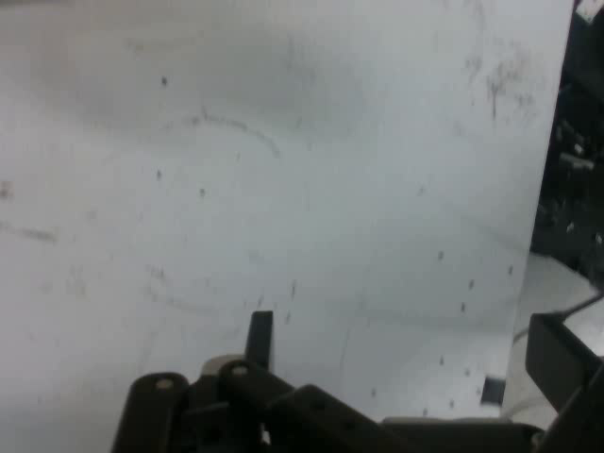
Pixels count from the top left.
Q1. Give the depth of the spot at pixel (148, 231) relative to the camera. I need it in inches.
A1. 12.2 in

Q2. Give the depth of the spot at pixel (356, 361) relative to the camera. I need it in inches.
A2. 13.2 in

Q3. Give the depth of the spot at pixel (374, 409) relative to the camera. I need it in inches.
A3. 13.4 in

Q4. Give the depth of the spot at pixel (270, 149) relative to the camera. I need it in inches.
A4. 12.2 in

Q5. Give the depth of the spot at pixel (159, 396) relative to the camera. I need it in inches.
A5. 4.5 in

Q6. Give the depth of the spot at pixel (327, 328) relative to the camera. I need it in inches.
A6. 13.0 in

